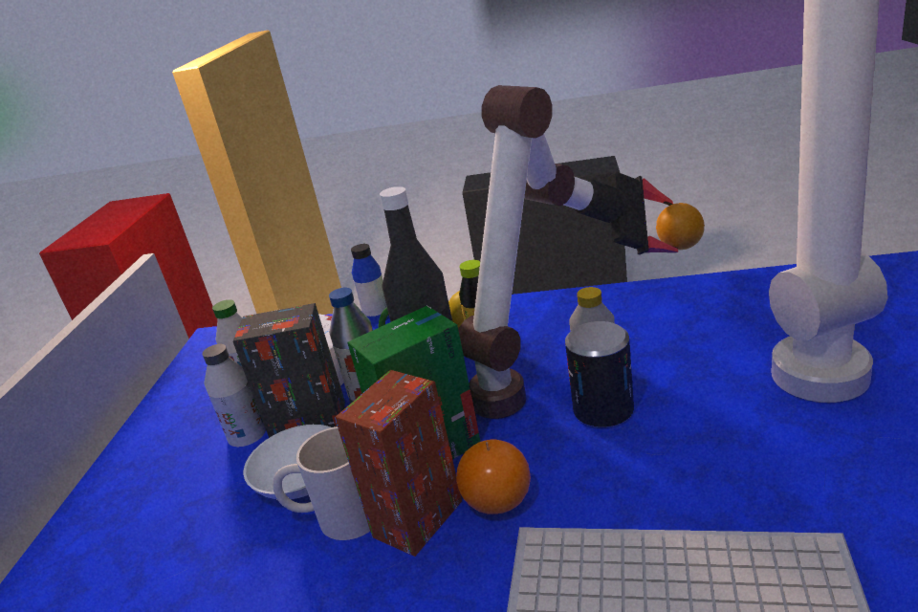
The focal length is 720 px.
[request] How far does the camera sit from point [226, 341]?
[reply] 99.0cm.
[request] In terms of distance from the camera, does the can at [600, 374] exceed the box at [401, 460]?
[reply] Yes.
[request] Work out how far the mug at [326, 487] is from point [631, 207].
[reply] 60.5cm.
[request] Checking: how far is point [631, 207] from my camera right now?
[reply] 106.7cm.
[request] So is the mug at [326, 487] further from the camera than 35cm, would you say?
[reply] Yes.
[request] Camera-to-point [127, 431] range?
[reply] 103.9cm.
